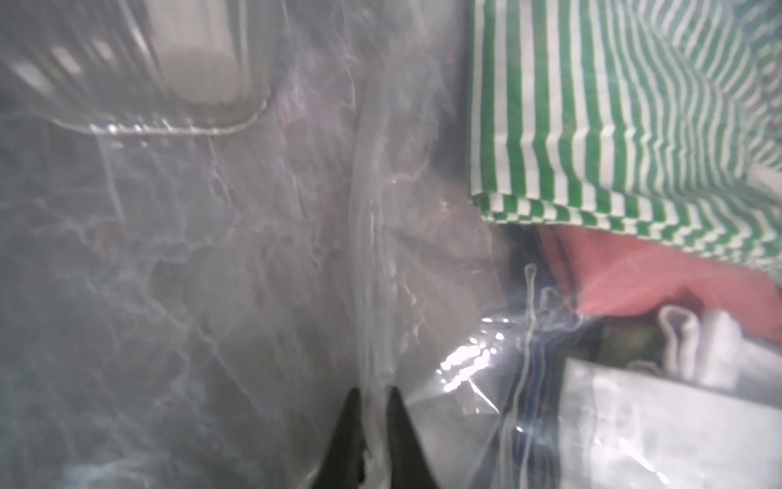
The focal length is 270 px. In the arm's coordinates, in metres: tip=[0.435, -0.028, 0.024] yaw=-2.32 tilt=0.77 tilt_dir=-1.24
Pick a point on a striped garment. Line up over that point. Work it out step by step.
Striped garment: pixel (625, 97)
Spot straight below the gripper: (367, 387)
Error right in the image ≈ 0.098 m
Error up in the image ≈ 0.113 m
Image right, in the arm's axes = (cos(yaw), sin(yaw)) = (cos(-2.32), sin(-2.32)) = (-0.681, -0.732)
Image up, in the arm's axes = (-sin(yaw), cos(yaw)) = (0.732, -0.681)
Move = error right · image right + error up · image up = 0.098 · (-0.681, -0.732) + 0.113 · (0.732, -0.681) = (0.016, -0.149) m
Target = tip + move = (0.435, -0.028) + (0.016, -0.149) = (0.451, -0.177) m
Distance to move = √(0.016² + (-0.149)²) = 0.150 m
Lined up to begin with (within 0.02 m)? 0.150 ≥ 0.02, so no
